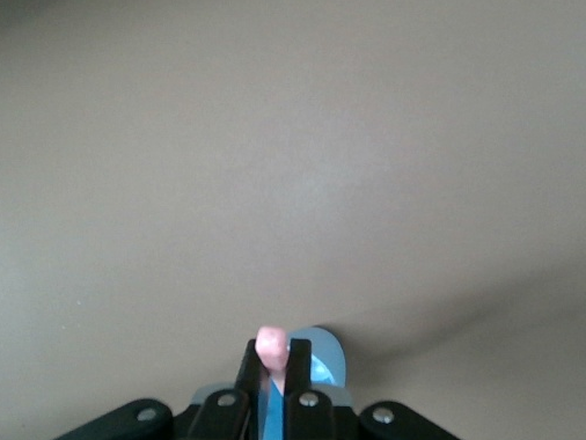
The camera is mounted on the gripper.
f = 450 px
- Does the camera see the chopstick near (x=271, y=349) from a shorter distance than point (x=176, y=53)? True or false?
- true
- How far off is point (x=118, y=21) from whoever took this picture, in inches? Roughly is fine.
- roughly 18 in
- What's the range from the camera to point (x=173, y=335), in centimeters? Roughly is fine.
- roughly 46 cm
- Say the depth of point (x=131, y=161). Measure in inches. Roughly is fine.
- roughly 18 in
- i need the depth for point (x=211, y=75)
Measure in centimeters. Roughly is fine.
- roughly 44 cm
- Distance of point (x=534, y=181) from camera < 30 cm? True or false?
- false
